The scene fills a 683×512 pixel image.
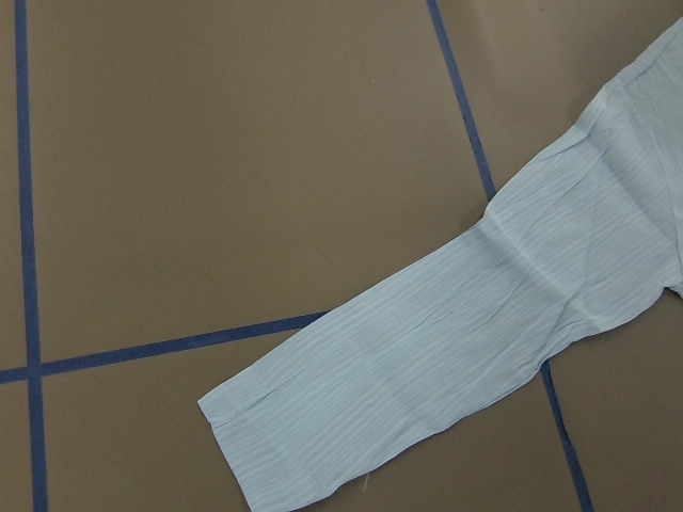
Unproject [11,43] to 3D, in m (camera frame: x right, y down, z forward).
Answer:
(-0.304, -0.199, 0.453)

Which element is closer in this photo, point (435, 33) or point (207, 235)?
point (207, 235)

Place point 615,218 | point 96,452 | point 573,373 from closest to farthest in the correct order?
point 96,452
point 573,373
point 615,218

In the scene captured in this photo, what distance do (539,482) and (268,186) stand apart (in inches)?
13.03

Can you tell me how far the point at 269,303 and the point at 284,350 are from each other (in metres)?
0.04

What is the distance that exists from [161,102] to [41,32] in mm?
135

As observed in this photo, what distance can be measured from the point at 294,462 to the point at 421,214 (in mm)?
233

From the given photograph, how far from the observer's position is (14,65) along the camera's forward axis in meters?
0.45

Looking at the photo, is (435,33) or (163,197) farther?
(435,33)

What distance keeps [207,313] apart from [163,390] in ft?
0.22

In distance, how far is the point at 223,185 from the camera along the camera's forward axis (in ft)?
1.43

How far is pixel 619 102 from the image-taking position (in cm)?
50.4

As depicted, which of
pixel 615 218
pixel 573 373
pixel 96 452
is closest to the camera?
pixel 96 452

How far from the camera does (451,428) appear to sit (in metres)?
0.40

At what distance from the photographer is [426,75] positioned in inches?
19.31

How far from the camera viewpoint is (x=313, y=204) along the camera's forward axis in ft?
1.44

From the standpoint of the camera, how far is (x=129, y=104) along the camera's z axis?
448 mm

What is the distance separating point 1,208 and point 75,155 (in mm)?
73

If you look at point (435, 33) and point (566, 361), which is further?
point (435, 33)

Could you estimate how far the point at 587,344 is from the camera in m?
0.43

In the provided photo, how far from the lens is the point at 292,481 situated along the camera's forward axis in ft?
1.22

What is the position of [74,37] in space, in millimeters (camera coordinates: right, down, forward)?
(-250, -207, 461)

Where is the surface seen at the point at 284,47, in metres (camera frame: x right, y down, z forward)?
(-0.056, -0.206, 0.482)
